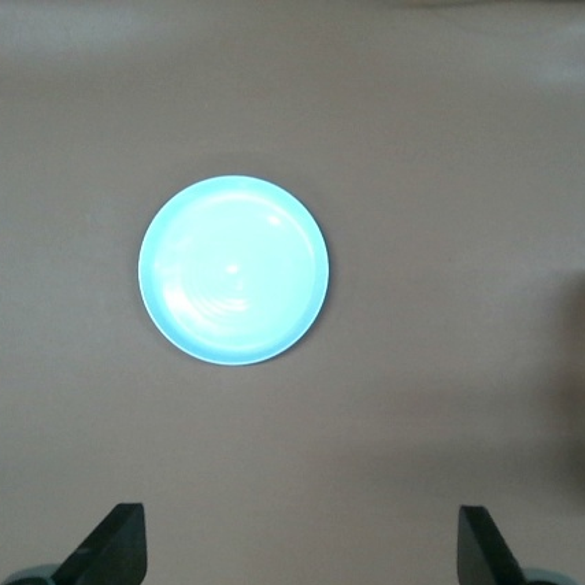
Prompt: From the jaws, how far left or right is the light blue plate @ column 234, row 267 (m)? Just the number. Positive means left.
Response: 0.090

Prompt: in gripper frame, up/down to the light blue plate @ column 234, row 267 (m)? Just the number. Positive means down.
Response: -0.097

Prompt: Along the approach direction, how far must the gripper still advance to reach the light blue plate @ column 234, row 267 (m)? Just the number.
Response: 0.380

